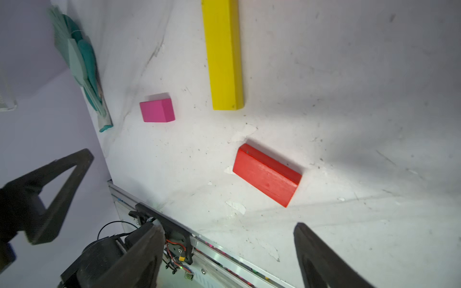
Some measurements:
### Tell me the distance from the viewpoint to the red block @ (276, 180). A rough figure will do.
Around 14 cm

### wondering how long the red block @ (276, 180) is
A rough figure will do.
Around 6 cm

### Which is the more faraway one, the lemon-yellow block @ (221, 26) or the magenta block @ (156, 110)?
The magenta block

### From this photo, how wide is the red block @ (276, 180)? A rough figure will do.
Around 3 cm

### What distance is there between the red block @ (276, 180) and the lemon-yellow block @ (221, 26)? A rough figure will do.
Around 13 cm

